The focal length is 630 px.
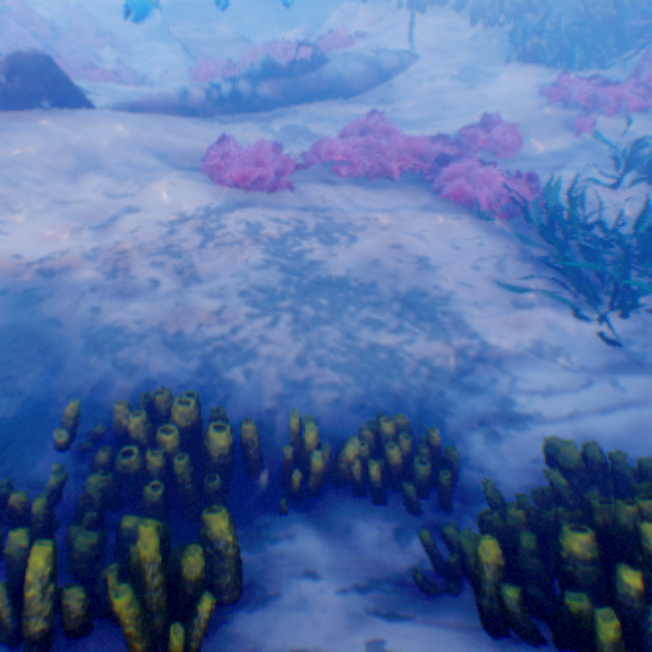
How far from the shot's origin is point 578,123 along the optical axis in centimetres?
1126

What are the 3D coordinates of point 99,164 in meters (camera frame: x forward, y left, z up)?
(8.70, 3.36, 2.39)

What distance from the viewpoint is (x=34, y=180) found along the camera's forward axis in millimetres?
8173

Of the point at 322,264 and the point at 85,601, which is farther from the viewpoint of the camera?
the point at 322,264

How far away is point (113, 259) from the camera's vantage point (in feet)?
24.2

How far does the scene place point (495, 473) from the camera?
19.1ft

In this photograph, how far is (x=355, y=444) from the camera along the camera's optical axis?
5.30m

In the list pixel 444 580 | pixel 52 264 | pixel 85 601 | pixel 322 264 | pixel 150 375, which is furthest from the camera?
pixel 322 264

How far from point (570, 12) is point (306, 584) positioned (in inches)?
647

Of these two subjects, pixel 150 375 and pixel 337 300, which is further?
pixel 337 300

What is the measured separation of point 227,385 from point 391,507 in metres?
1.94

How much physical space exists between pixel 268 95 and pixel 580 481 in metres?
9.88

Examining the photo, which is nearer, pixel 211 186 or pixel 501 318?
pixel 501 318

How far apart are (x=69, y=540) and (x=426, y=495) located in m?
2.75

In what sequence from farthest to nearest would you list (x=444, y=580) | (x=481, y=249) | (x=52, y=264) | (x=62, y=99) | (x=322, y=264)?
1. (x=62, y=99)
2. (x=481, y=249)
3. (x=322, y=264)
4. (x=52, y=264)
5. (x=444, y=580)

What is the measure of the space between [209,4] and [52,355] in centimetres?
2345

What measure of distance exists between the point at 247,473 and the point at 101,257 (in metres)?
3.51

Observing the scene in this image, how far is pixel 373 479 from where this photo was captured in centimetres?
524

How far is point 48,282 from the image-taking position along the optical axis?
6.99m

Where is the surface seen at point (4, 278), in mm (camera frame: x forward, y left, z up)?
(6993, 3813, 555)

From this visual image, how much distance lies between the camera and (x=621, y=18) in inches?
569

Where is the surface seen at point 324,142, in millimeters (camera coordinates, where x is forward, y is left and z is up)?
(9739, 64, 2922)

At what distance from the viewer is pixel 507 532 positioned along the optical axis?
414cm
